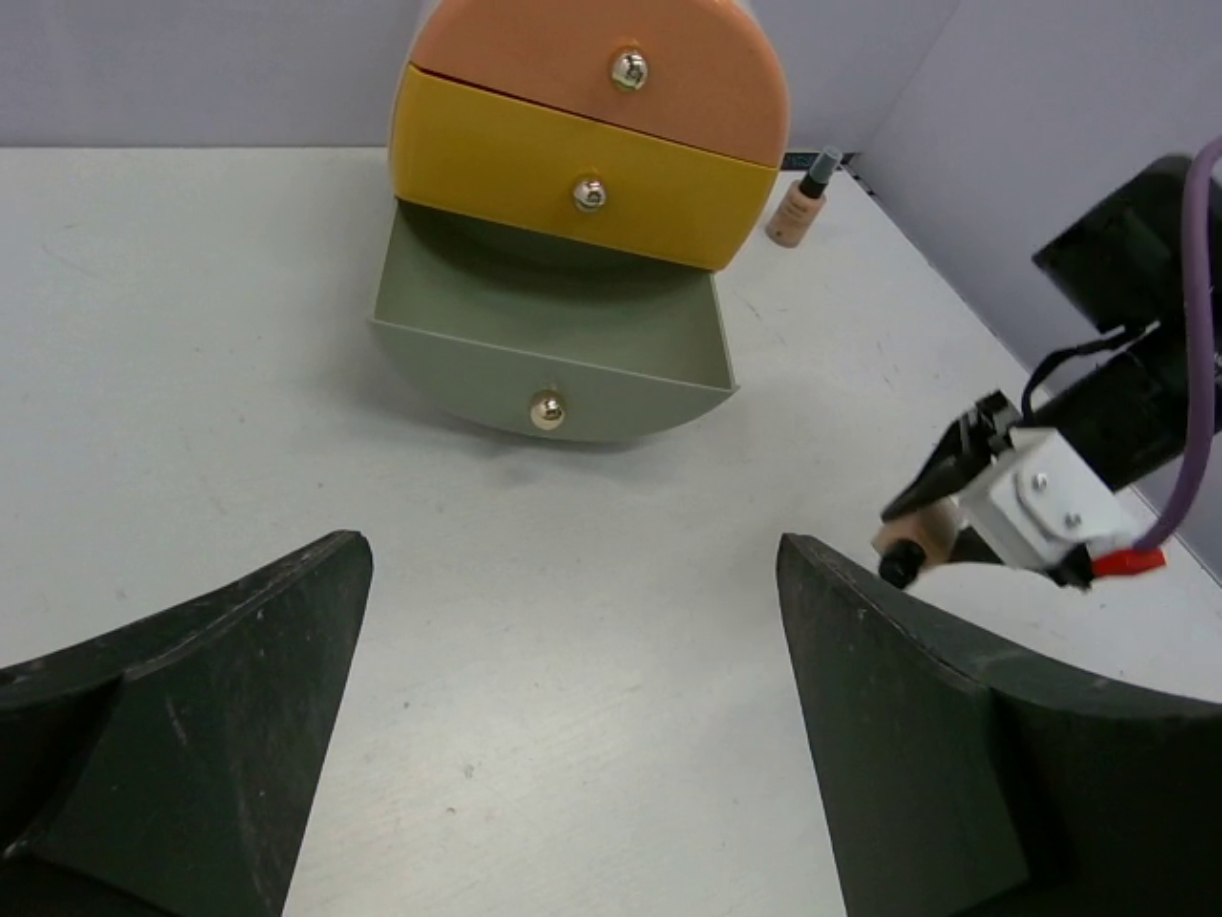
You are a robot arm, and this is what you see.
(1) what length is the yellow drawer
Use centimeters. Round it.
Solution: About 23 centimeters
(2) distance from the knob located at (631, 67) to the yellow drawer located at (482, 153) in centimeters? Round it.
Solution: About 10 centimeters
